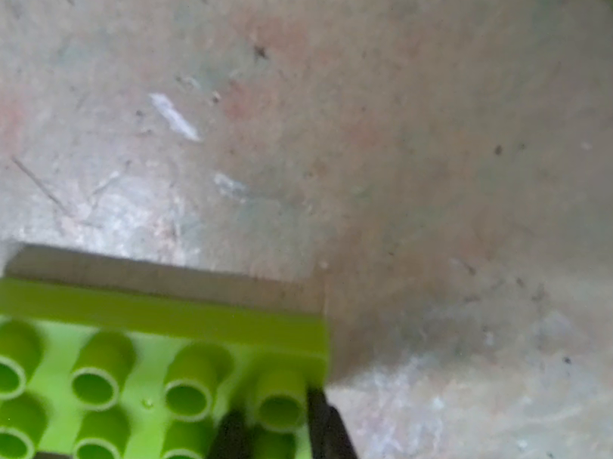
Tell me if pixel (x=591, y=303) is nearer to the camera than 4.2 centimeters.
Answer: no
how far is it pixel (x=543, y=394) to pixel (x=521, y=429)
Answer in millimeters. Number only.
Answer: 10
